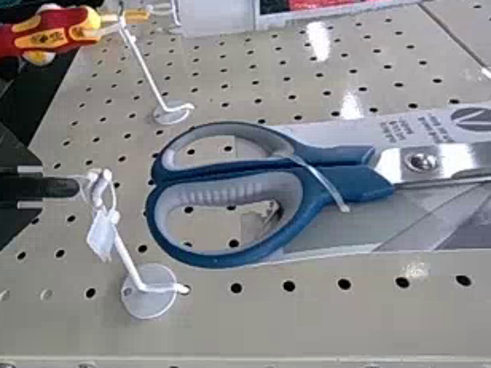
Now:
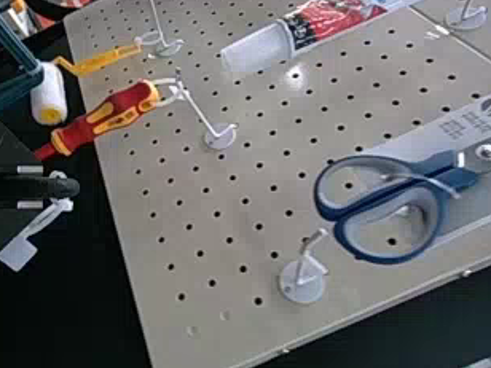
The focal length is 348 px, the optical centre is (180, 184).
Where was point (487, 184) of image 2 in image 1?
[398, 204]
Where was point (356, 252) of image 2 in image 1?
[155, 230]
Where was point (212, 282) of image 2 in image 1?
[61, 253]
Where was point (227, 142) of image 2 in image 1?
[173, 119]
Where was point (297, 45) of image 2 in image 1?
[263, 10]
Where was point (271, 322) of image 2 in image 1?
[88, 324]
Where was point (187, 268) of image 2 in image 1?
[49, 228]
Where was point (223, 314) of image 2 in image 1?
[47, 292]
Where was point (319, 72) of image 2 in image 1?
[314, 82]
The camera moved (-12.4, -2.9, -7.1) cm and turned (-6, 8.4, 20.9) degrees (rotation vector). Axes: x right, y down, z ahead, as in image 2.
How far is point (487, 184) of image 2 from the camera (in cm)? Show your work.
In image 1: (398, 204)
Lens distortion: small
Corrected for the turn = (398, 204) rotated by (6, -8.4, -20.9) degrees = (322, 103)
Disparity in x = 322 - 487 = -165 px
Pixels from centre = 322 - 180 = 142 px
Depth = (focal length * move right - pixels from centre * move ahead) / disparity = (348 * (-12.4) - 142 * (-7.1)) / (-165) = (-4315.2 - (-1008.2)) / (-165) = -3307 / (-165) = 20.0 cm
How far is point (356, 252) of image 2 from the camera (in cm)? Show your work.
In image 1: (155, 230)
Lens distortion: small
Corrected for the turn = (155, 230) rotated by (6, -8.4, -20.9) degrees = (116, 210)
Disparity in x = 116 - 356 = -240 px
Pixels from centre = 116 - 180 = -64 px
Depth = (focal length * move right - pixels from centre * move ahead) / disparity = (348 * (-12.4) - (-64) * (-7.1)) / (-240) = (-4315.2 - 454.4) / (-240) = -4769.6 / (-240) = 19.9 cm
